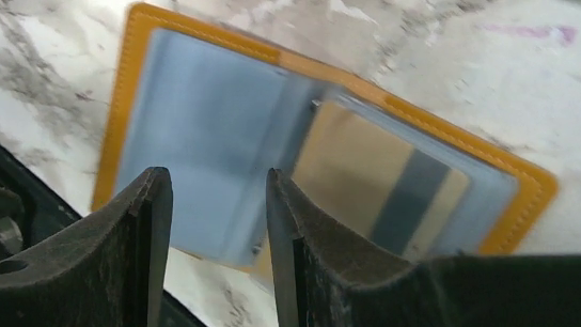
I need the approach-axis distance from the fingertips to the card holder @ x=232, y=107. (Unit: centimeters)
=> 3.5 cm
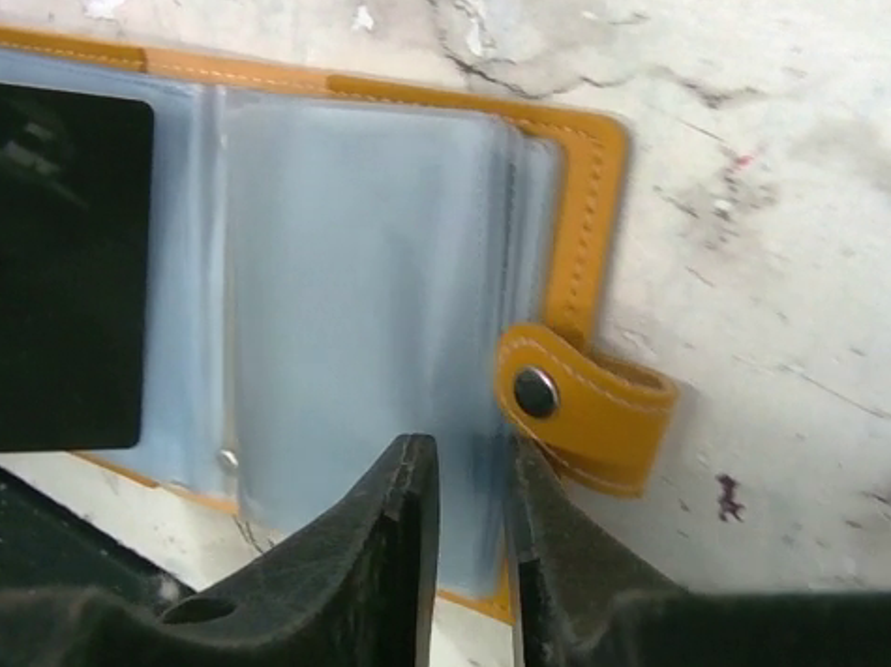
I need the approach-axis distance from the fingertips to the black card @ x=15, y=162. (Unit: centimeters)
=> 4.4 cm
